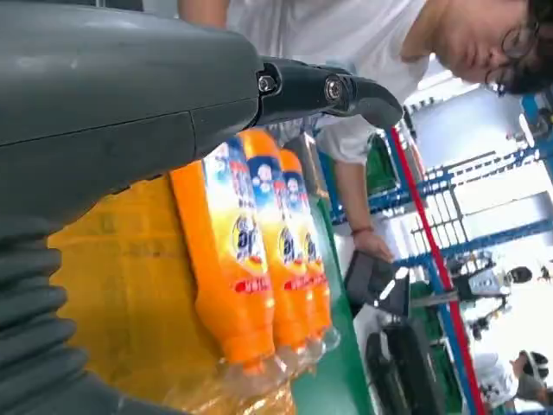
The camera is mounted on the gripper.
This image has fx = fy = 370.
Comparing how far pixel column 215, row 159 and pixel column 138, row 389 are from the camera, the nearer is pixel column 138, row 389.
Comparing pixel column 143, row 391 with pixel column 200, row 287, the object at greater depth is pixel column 200, row 287.
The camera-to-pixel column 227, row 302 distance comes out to 0.34 metres.
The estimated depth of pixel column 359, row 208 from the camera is 0.97 metres.
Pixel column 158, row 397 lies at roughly 0.30 metres from the camera.
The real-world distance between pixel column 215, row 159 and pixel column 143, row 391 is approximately 0.21 metres.
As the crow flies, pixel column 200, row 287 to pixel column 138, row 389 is 0.10 metres.
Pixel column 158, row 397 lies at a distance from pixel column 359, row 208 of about 0.75 metres.
